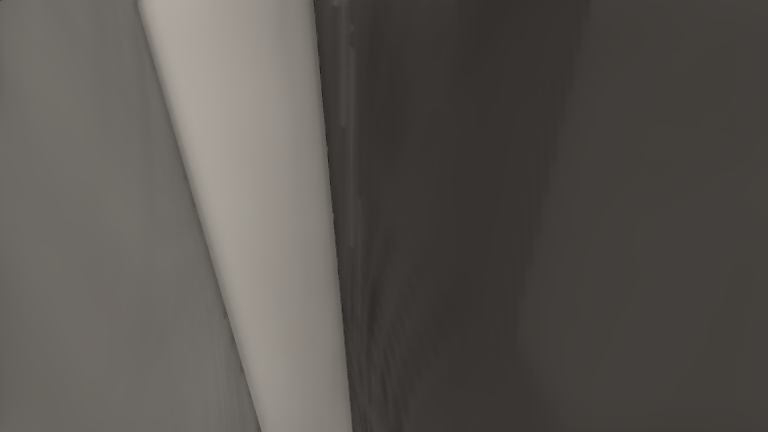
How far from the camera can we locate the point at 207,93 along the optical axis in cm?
28.5

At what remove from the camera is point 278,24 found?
0.288m

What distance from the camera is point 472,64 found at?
10.6cm

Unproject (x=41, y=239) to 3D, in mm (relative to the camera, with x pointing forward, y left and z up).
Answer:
(98, 118, -8)

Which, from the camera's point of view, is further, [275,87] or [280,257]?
[280,257]

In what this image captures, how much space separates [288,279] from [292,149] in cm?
17.7

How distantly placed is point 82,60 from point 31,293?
123 mm

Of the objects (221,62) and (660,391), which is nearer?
(660,391)

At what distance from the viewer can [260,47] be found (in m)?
0.289

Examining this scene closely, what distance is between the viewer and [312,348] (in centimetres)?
45.6

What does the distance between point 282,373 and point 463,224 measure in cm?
44.8

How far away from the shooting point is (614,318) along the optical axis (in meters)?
0.075

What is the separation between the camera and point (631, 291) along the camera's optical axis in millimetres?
70

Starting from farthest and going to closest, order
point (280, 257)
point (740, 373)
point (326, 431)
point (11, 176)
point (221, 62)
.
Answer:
point (326, 431)
point (280, 257)
point (221, 62)
point (11, 176)
point (740, 373)

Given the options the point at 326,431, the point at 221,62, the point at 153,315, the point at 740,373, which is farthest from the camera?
the point at 326,431

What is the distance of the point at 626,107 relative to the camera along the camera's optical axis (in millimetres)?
65

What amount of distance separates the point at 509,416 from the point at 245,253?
33.0 centimetres

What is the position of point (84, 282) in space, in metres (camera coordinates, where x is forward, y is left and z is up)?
(0.116, 0.121, -0.027)

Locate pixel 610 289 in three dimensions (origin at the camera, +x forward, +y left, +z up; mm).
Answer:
(75, -59, -19)

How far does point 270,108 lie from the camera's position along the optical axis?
312mm

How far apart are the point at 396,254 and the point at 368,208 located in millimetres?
57

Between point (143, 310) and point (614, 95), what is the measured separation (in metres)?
0.224

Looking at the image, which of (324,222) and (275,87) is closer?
(275,87)
